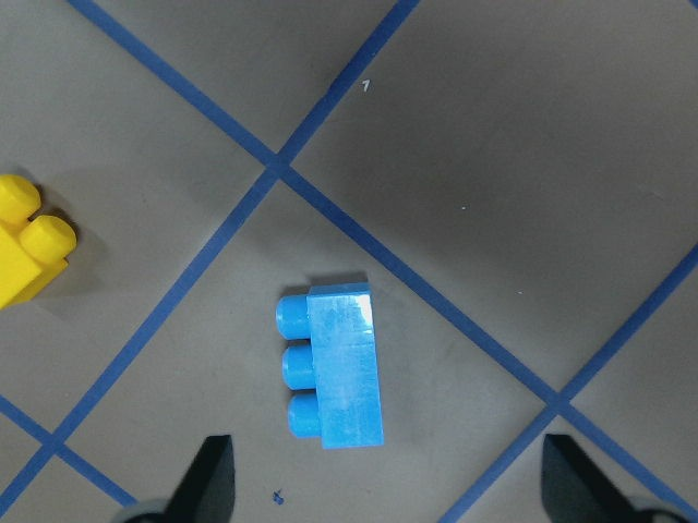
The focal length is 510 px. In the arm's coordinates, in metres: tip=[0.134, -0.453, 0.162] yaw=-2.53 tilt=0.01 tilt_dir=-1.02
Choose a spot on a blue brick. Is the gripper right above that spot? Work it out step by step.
Blue brick: pixel (333, 364)
Where the gripper would land: (374, 338)
Offset right in the picture ≈ -0.024 m
Offset up in the picture ≈ -0.015 m
Picture right, in the arm's axes = (cos(yaw), sin(yaw)) = (cos(-2.53), sin(-2.53)) = (-0.819, -0.574)
Picture up, in the arm's axes = (-sin(yaw), cos(yaw)) = (0.574, -0.819)
Move = offset right × picture right + offset up × picture up = -0.024 × (-0.819, -0.574) + (-0.015) × (0.574, -0.819) = (0.011, 0.026) m
New position = tip + move = (0.134, -0.453) + (0.011, 0.026) = (0.145, -0.427) m
Distance to move = √(0.011² + 0.026²) = 0.028 m
Lined up (within 0.02 m)? 0.028 ≥ 0.02, so no
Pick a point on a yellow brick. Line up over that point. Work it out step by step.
Yellow brick: pixel (27, 244)
Where the gripper would land: (374, 338)
Offset right in the picture ≈ -0.199 m
Offset up in the picture ≈ 0.059 m
Picture right, in the arm's axes = (cos(yaw), sin(yaw)) = (cos(-2.53), sin(-2.53)) = (-0.819, -0.574)
Picture up, in the arm's axes = (-sin(yaw), cos(yaw)) = (0.574, -0.819)
Move = offset right × picture right + offset up × picture up = -0.199 × (-0.819, -0.574) + 0.059 × (0.574, -0.819) = (0.197, 0.066) m
New position = tip + move = (0.134, -0.453) + (0.197, 0.066) = (0.331, -0.387) m
Distance to move = √(0.197² + 0.066²) = 0.208 m
Lined up already (within 0.02 m)? 0.208 ≥ 0.02, so no
